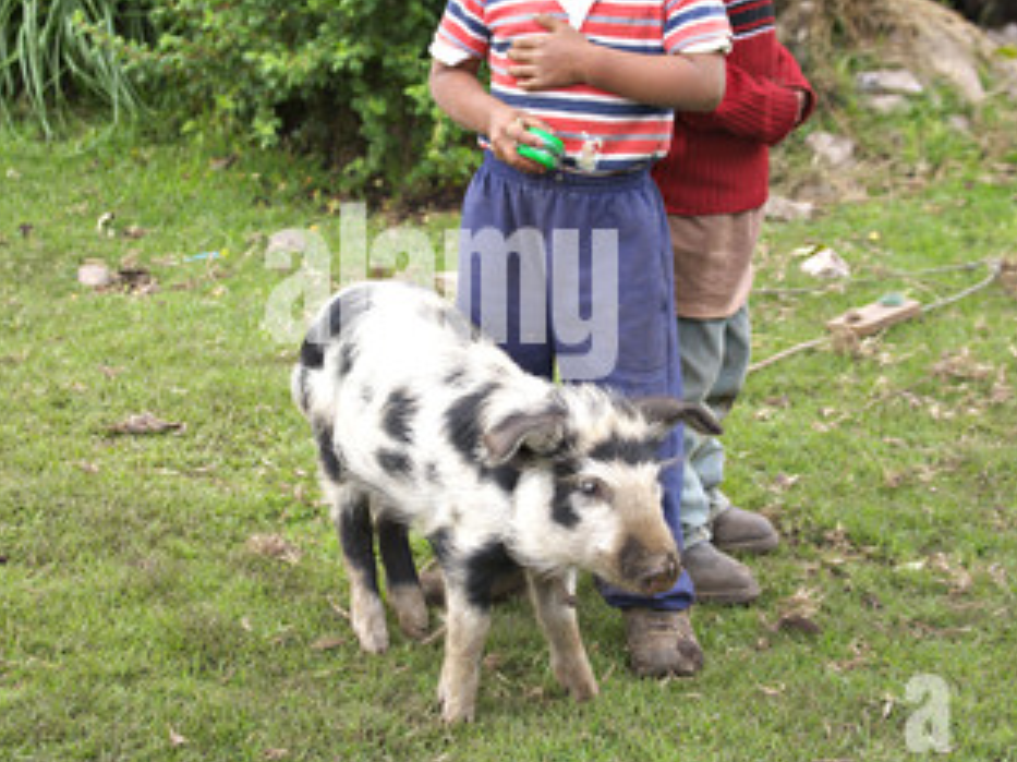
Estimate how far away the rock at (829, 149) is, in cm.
820.3
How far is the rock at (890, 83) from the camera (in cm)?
863.3
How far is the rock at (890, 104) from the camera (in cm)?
852.3
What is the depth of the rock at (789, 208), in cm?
768.8
